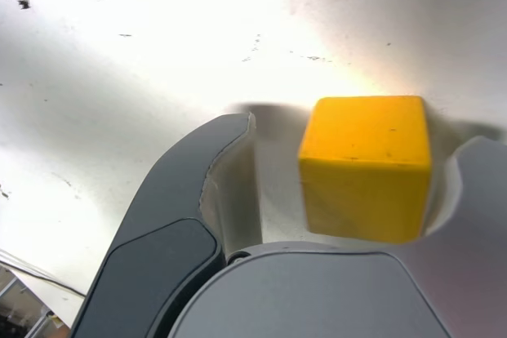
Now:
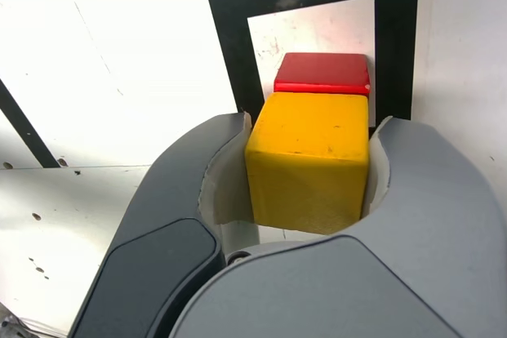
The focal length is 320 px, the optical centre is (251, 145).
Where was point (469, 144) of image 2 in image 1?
out of view
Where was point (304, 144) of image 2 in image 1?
moved
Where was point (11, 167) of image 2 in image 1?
out of view
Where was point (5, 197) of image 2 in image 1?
out of view
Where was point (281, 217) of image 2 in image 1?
moved
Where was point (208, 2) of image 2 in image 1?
out of view
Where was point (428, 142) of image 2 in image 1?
moved
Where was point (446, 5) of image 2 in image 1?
out of view
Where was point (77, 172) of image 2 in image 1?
[25, 4]
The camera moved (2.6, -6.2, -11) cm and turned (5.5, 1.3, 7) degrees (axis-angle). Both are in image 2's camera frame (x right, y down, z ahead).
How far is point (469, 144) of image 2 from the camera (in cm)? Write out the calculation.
In image 1: out of view, so can't triangulate
Estimated depth ≈ 17.4 cm
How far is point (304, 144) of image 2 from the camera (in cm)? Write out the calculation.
In image 1: it moved, so can't triangulate
Estimated depth ≈ 10.7 cm
